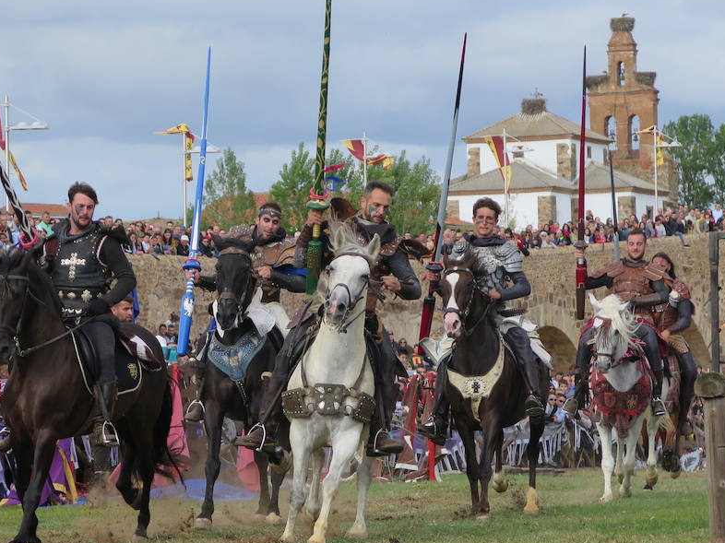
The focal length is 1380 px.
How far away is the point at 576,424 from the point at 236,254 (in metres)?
15.5

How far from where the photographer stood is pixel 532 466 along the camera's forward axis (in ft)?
45.4

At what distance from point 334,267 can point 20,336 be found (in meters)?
2.53

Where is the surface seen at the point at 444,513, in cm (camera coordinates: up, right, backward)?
(-236, 79, -1340)

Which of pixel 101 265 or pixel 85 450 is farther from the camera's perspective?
pixel 85 450

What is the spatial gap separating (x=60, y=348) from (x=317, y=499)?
2.32m

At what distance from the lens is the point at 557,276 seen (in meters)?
47.2

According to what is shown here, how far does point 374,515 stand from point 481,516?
1330mm

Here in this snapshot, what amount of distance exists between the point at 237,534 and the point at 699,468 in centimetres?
1596

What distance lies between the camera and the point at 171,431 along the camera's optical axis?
51.3ft

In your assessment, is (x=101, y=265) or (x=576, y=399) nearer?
(x=101, y=265)

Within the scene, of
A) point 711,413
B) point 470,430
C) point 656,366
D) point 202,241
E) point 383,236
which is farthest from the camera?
point 202,241

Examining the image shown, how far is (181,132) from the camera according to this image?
131ft

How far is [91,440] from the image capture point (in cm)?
1654

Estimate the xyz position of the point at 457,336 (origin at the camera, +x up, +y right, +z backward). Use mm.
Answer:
(-559, 826, -11937)

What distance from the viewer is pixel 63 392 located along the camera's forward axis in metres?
10.6

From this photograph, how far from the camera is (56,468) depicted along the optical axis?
1535cm

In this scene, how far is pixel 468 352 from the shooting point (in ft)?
42.1

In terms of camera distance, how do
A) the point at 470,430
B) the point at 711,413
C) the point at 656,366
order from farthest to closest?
the point at 656,366 → the point at 470,430 → the point at 711,413

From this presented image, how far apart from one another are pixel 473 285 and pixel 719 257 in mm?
37709

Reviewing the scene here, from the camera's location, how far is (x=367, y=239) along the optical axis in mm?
10878

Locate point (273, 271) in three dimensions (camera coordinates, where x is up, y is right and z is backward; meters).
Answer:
(0.00, -0.79, -12.29)
